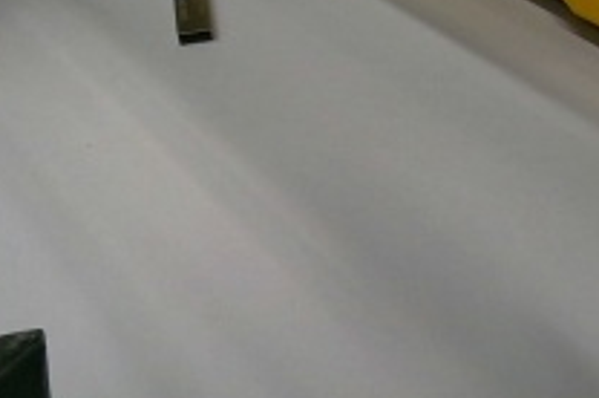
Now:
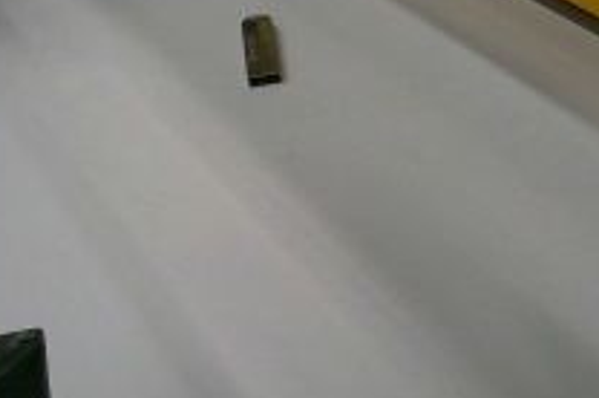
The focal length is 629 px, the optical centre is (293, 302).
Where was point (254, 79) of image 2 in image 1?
[185, 36]
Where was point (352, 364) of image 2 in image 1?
[284, 309]
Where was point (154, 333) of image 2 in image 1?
[76, 284]
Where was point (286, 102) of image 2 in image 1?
[219, 60]
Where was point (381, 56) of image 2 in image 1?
[314, 16]
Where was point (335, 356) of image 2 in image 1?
[266, 301]
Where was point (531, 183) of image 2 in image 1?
[462, 134]
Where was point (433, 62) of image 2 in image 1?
[365, 22]
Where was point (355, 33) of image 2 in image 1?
out of view
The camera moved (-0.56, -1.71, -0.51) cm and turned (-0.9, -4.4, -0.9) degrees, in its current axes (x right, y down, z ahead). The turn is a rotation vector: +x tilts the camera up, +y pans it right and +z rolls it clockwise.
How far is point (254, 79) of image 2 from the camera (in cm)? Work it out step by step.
In image 1: (185, 36)
Lens distortion: small
Corrected for the turn = (185, 36) rotated by (0.9, 4.4, 0.9) degrees = (238, 26)
Parallax in y = 26 - 79 = -53 px
Pixels from centre = 26 - 302 = -276 px
Depth = (focal length × move down - pixels from centre × move ahead) / parallax = (629 × (-1.71) - (-276) × (-0.51)) / (-53) = (-1075.59 - 140.76) / (-53) = -1216.35 / (-53) = 22.9 cm
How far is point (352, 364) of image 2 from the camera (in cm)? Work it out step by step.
In image 1: (284, 309)
Lens distortion: small
Corrected for the turn = (284, 309) rotated by (0.9, 4.4, 0.9) degrees = (332, 299)
Parallax in y = 299 - 364 = -65 px
Pixels from centre = 299 - 302 = -3 px
Depth = (focal length × move down - pixels from centre × move ahead) / parallax = (629 × (-1.71) - (-3) × (-0.51)) / (-65) = (-1075.59 - 1.53) / (-65) = -1077.12 / (-65) = 16.6 cm
